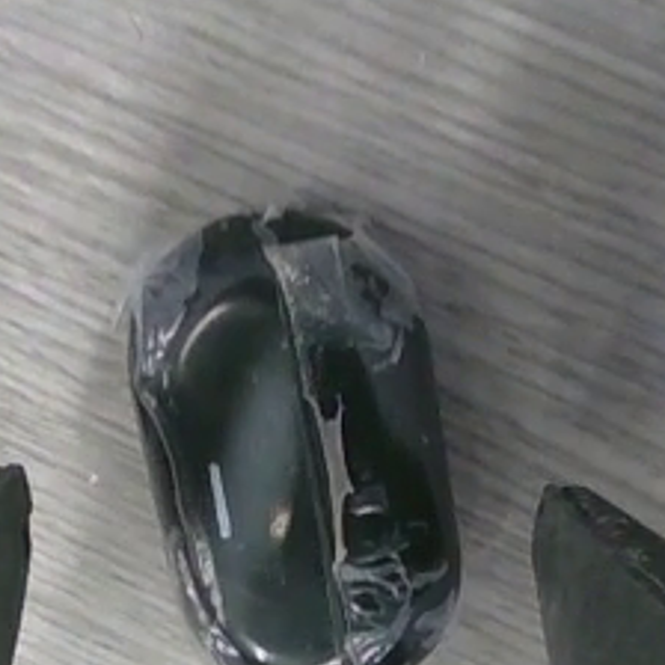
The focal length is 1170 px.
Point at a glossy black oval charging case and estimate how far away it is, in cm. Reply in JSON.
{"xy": [289, 449], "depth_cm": 12.5}
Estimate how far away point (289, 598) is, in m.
0.13
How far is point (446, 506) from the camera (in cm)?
13.6
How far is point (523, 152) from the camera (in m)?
0.15
